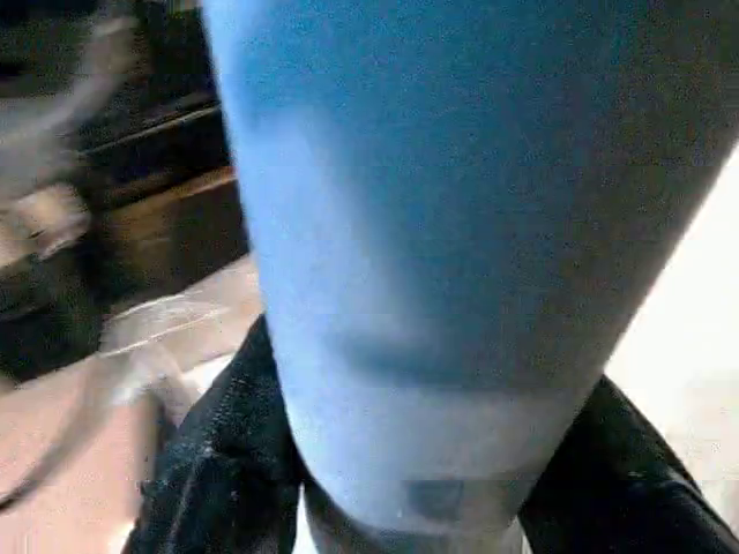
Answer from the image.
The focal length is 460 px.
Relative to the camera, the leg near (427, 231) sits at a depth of 3.9 centimeters.
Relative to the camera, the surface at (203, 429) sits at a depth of 6.6 centimeters.
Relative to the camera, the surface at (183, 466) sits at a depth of 6.2 centimeters.
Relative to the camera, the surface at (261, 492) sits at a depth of 6.5 centimeters.
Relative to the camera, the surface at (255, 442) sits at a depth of 6.7 centimeters.
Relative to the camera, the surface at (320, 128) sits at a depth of 3.6 centimeters.
